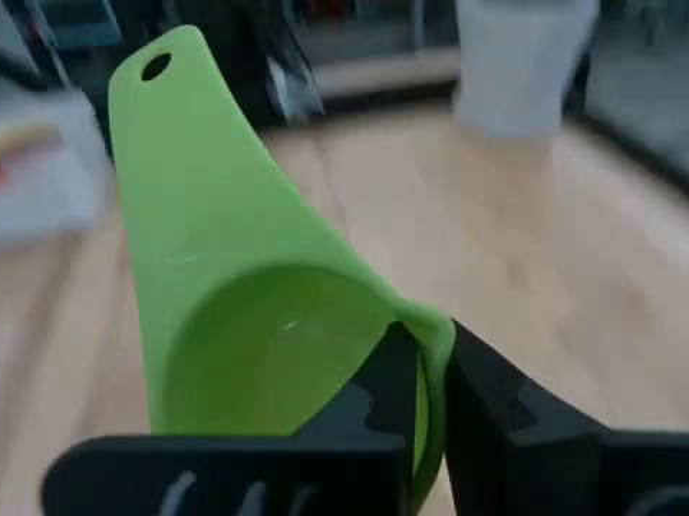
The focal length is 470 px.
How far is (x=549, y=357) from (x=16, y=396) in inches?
13.00

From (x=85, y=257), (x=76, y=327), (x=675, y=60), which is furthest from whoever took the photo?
(x=675, y=60)

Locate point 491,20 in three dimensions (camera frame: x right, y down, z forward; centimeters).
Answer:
(13.9, -22.4, 42.8)

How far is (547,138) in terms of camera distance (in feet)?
1.592

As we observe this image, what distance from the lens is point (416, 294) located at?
1.081 ft

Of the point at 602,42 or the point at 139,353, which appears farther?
the point at 602,42

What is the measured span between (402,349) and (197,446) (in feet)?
0.186

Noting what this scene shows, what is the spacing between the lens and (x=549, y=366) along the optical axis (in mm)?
271

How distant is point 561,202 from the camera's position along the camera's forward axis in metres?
0.397

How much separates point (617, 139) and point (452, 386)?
18.84 inches

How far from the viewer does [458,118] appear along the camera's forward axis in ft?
1.737

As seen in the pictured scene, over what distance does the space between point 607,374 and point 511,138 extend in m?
0.303

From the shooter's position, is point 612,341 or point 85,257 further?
point 85,257

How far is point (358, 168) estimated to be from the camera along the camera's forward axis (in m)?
0.473

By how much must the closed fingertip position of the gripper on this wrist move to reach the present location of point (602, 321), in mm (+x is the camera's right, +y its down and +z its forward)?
(151, 23, 184)

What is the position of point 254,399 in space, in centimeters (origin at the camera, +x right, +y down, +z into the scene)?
(-2.8, 4.4, 14.5)

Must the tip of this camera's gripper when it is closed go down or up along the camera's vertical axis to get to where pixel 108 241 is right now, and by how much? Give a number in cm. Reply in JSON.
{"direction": "up", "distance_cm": 3.4}

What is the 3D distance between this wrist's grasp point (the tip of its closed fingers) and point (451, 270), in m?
0.246

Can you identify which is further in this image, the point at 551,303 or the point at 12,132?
the point at 12,132

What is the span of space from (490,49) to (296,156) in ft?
0.736

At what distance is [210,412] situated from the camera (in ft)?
0.462

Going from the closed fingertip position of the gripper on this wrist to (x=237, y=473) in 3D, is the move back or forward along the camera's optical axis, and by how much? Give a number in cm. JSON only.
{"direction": "back", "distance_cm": 7.2}

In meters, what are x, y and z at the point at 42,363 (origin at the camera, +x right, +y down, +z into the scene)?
(-0.200, 0.070, 0.316)

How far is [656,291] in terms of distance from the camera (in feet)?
1.010

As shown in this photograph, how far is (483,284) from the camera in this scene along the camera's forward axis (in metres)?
0.330

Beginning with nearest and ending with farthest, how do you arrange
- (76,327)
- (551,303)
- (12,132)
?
1. (551,303)
2. (76,327)
3. (12,132)

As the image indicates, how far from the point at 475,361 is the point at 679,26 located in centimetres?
410.7
